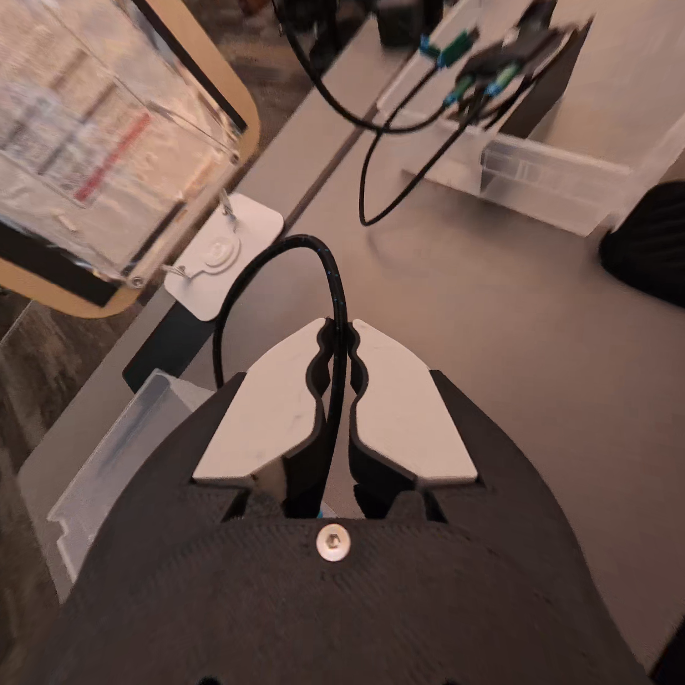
Checking: how far is the spot at pixel x=131, y=207 from my camera right now?
(A) 0.33 m
(B) 0.47 m
A
Checking: how far is the spot at pixel x=585, y=408 from my camera right now?
(A) 0.76 m
(B) 0.46 m
(C) 0.28 m
(D) 0.17 m
C
Checking: how far is the spot at pixel x=365, y=487 from my camera right now?
(A) 0.15 m
(B) 0.64 m
(C) 0.31 m
(D) 0.08 m
D
Checking: how far is the spot at pixel x=221, y=469 from my camera right now?
(A) 0.04 m
(B) 0.02 m
(C) 0.07 m
(D) 0.01 m
C
